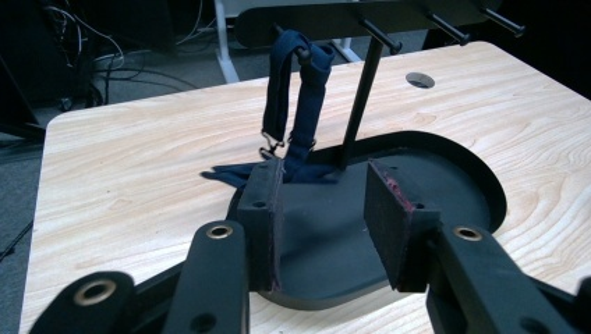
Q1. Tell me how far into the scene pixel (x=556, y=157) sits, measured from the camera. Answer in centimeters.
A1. 40.8 cm

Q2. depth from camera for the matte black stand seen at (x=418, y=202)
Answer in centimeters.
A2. 7.6 cm

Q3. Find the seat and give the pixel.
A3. no seat in this image

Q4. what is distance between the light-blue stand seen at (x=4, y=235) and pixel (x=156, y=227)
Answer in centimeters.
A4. light-blue stand not visible

